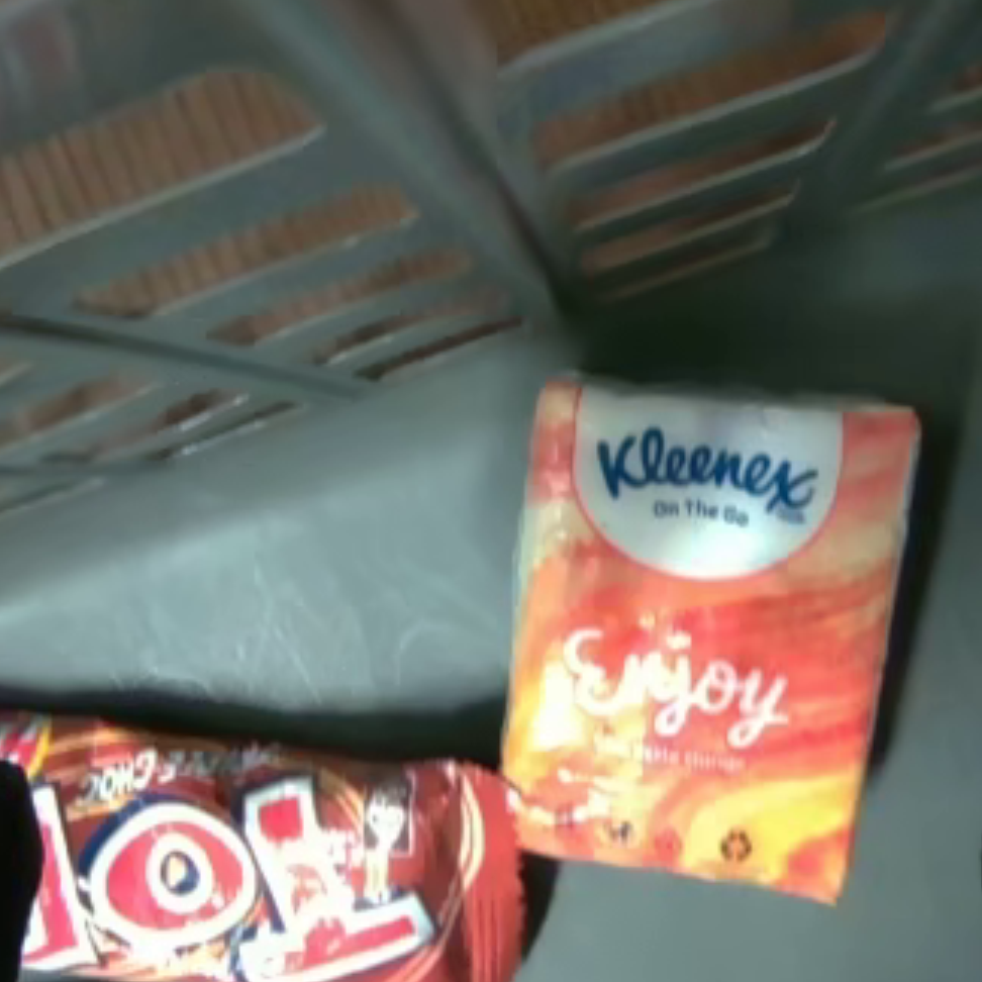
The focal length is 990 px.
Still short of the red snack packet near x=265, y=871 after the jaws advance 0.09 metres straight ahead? Nope.
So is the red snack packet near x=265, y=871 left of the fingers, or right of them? Left.
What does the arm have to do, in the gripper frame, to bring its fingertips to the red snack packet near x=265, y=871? 0.039 metres to the left, then 0.059 metres down, then 0.046 metres forward.
